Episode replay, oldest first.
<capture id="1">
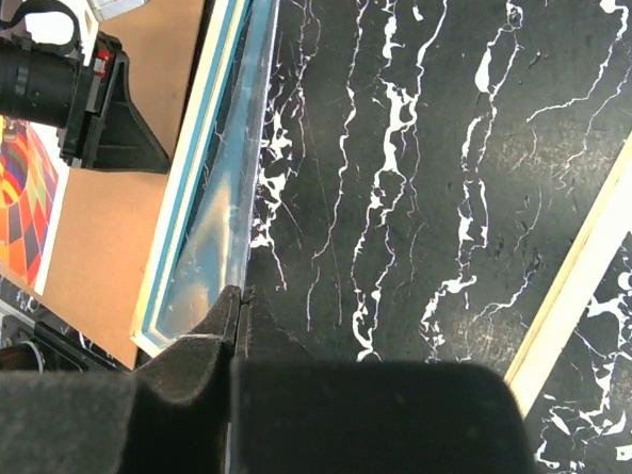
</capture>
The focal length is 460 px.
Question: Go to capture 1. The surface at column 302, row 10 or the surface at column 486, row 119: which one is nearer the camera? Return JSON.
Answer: {"result": "surface at column 486, row 119"}

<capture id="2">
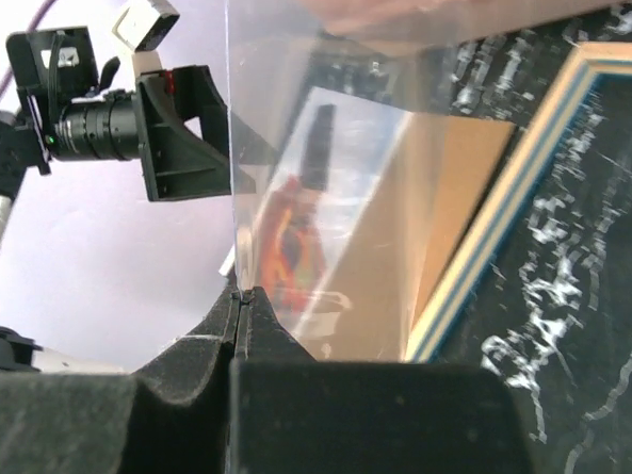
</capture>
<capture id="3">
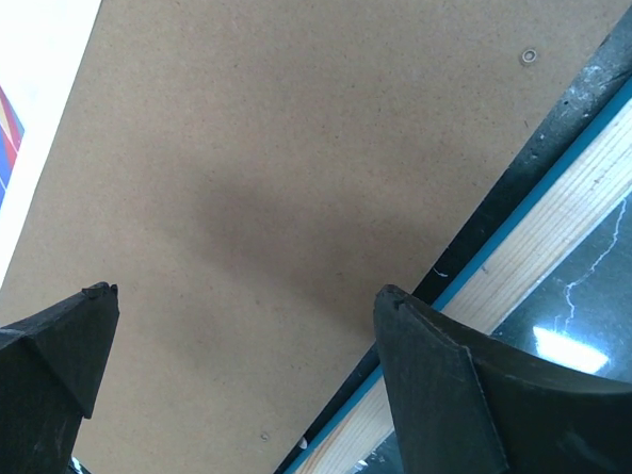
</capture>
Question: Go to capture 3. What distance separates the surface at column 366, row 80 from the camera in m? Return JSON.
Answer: {"result_m": 0.153}

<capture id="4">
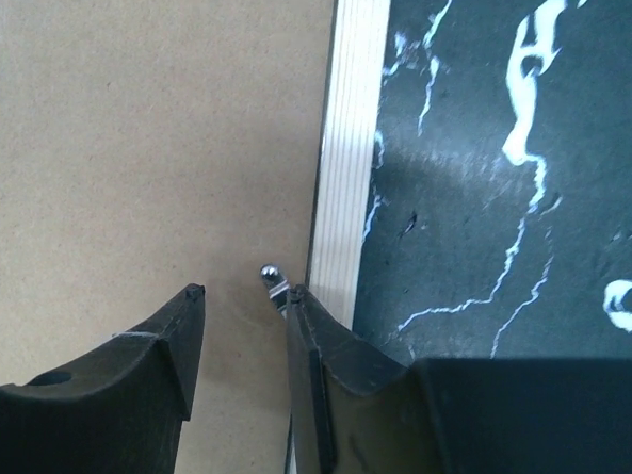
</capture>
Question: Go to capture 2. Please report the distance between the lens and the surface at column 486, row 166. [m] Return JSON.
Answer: {"result_m": 0.492}

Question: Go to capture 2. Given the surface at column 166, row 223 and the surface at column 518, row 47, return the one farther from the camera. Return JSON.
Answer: {"result": "surface at column 166, row 223"}

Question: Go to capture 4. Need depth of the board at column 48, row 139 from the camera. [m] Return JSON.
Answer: {"result_m": 0.162}

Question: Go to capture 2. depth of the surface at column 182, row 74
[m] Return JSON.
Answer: {"result_m": 0.426}

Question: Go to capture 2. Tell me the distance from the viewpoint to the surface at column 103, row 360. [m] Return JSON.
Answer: {"result_m": 0.834}

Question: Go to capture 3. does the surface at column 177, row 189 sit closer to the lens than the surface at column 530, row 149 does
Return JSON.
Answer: {"result": false}

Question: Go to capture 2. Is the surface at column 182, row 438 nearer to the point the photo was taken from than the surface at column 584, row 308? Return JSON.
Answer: {"result": true}

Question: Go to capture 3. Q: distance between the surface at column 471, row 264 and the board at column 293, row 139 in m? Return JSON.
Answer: {"result_m": 0.074}

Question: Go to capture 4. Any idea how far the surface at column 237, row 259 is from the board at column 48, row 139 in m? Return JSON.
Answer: {"result_m": 0.084}

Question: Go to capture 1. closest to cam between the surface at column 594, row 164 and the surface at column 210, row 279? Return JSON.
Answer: {"result": "surface at column 594, row 164"}

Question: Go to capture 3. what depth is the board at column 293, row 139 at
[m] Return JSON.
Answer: {"result_m": 0.167}

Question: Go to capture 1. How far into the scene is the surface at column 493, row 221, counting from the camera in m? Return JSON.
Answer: {"result_m": 0.311}

